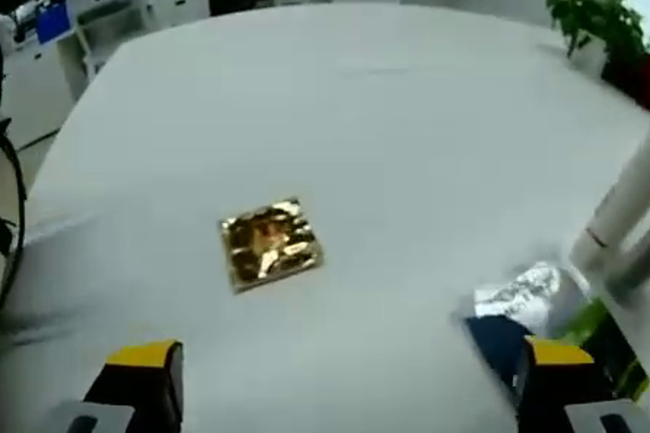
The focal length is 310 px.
Can you tell whether the gold packet is broader than 10 cm?
Answer: Nope.
